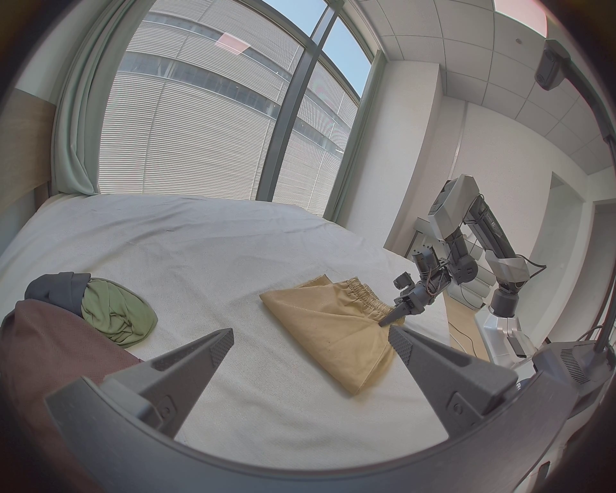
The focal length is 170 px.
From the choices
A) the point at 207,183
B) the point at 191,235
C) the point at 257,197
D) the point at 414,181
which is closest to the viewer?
the point at 191,235

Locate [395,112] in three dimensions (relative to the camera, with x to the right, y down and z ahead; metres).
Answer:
(1.110, -1.698, 1.584)

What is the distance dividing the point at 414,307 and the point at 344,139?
2.237 m

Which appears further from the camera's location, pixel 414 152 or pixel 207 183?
pixel 414 152

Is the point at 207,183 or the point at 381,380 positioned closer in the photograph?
the point at 381,380

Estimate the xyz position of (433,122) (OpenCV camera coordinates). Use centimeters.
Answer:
(174.0, -172.3, 160.2)

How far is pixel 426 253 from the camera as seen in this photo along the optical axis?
0.331 m

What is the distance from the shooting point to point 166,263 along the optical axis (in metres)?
0.317

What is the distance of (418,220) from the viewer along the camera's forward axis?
197.6 cm

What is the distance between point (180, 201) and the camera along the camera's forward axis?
74.3 centimetres

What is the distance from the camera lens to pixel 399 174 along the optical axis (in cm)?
173.9

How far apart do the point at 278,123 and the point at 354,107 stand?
132.4 cm

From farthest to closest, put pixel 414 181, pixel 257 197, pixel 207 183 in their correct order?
1. pixel 414 181
2. pixel 257 197
3. pixel 207 183

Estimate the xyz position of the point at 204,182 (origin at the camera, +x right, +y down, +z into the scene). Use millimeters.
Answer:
(-783, -491, 1086)

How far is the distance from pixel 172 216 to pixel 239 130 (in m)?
0.969

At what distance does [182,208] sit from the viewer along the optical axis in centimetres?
66.8

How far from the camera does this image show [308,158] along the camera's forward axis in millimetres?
1664

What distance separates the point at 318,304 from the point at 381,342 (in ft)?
0.483

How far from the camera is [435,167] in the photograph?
1.942 m

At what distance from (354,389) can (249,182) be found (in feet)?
5.128

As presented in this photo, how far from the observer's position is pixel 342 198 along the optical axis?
6.871 ft

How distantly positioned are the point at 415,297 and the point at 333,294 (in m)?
0.184

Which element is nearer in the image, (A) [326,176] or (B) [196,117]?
(B) [196,117]
